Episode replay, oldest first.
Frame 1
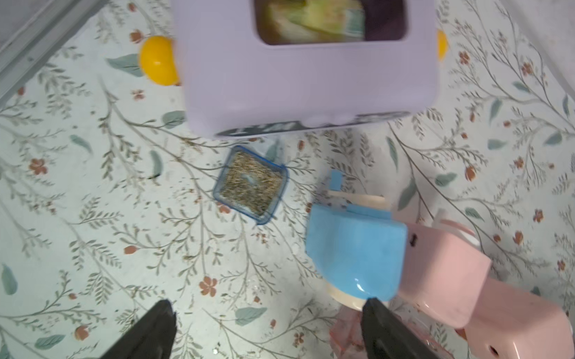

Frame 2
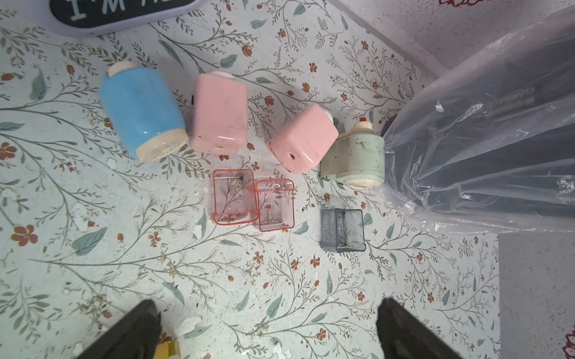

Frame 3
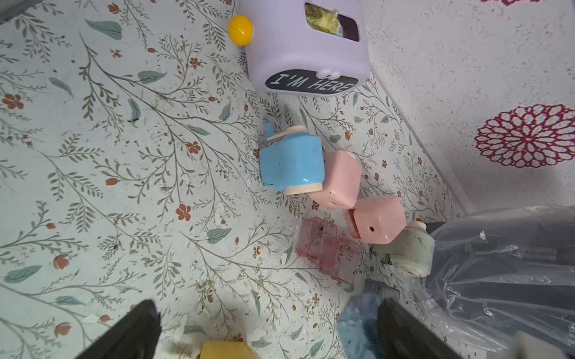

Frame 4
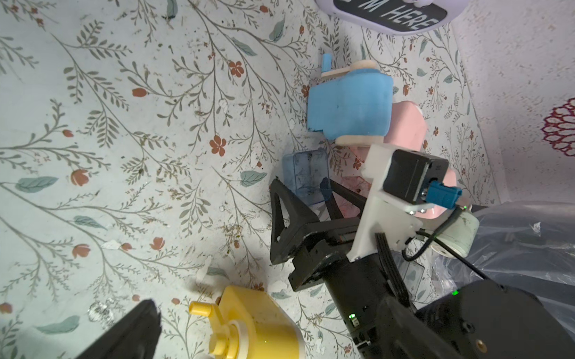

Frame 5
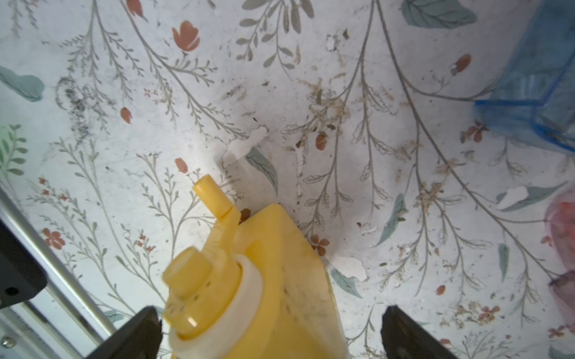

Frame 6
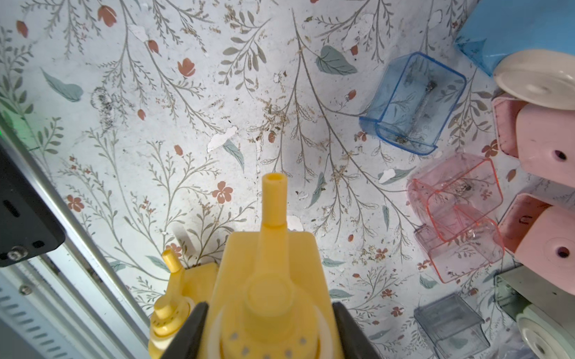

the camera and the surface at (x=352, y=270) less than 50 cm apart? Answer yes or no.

Yes.

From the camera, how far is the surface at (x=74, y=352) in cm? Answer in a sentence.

Measured from the camera, the surface at (x=74, y=352) is 25.8 cm away.

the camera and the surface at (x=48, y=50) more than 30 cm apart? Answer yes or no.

No.

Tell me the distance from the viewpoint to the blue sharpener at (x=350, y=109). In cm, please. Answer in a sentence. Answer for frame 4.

The blue sharpener at (x=350, y=109) appears at a camera distance of 23.2 cm.

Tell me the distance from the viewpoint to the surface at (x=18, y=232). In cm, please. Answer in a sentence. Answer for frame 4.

The surface at (x=18, y=232) sits 16.1 cm from the camera.

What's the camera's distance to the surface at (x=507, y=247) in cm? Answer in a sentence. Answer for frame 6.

The z-distance from the camera to the surface at (x=507, y=247) is 24.9 cm.

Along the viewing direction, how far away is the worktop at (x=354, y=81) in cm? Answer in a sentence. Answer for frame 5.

The estimated depth of the worktop at (x=354, y=81) from the camera is 11.3 cm.

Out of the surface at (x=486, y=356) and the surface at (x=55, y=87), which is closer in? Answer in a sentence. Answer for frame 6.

Measured from the camera, the closer of the surface at (x=486, y=356) and the surface at (x=55, y=87) is the surface at (x=55, y=87).

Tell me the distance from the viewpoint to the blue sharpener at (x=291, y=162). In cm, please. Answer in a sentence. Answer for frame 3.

The blue sharpener at (x=291, y=162) lies at roughly 27.3 cm from the camera.

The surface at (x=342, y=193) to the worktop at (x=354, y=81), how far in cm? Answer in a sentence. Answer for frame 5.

The 3D distance between the surface at (x=342, y=193) and the worktop at (x=354, y=81) comes to 5.6 cm.

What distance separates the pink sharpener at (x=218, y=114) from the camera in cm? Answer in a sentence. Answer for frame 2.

The pink sharpener at (x=218, y=114) lies at roughly 21.9 cm from the camera.

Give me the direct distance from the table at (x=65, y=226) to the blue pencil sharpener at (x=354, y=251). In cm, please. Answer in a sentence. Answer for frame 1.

The blue pencil sharpener at (x=354, y=251) lies at a distance from the table at (x=65, y=226) of about 24.6 cm.

